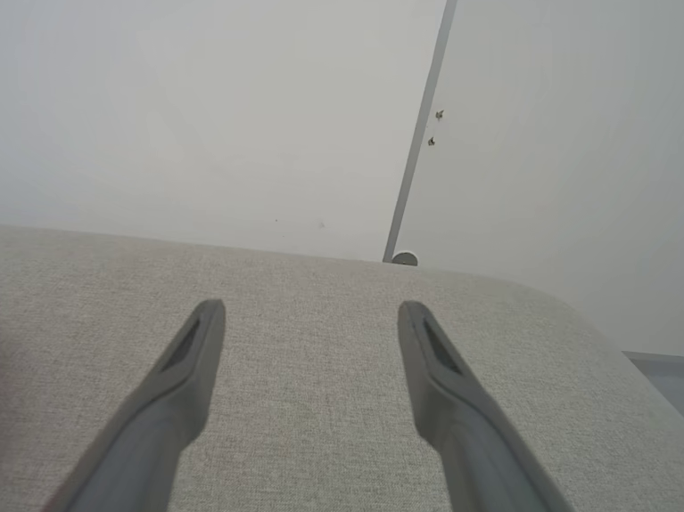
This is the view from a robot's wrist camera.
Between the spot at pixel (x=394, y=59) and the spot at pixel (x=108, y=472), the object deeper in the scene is the spot at pixel (x=394, y=59).
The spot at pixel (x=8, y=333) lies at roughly 0.242 m from the camera.
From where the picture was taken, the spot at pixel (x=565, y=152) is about 0.680 m away.
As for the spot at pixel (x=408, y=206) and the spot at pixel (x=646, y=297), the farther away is the spot at pixel (x=646, y=297).
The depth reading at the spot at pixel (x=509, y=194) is 0.702 m.
